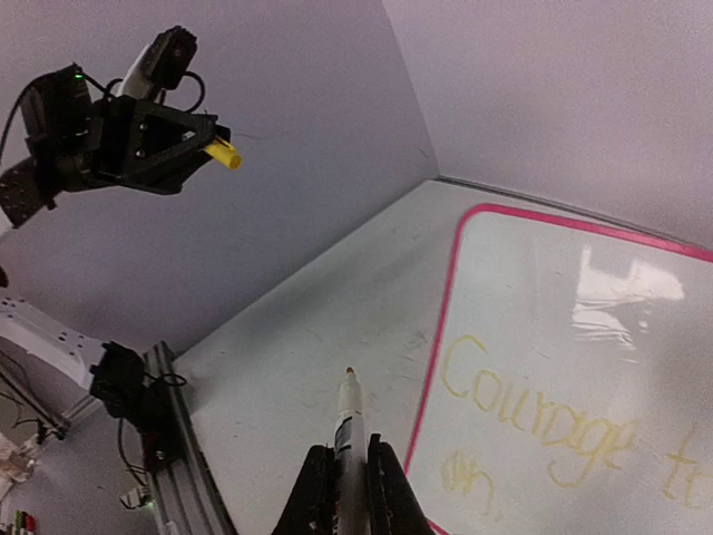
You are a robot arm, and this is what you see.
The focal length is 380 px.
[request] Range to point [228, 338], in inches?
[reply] Depth: 27.1 inches.
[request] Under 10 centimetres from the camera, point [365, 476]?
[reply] yes
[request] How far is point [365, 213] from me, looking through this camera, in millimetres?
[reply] Looks like 881 millimetres.
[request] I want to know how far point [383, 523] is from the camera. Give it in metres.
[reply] About 0.060 metres.
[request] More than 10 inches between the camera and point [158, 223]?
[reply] yes
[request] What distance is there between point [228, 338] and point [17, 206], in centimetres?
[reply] Around 46.7 centimetres, point to point.
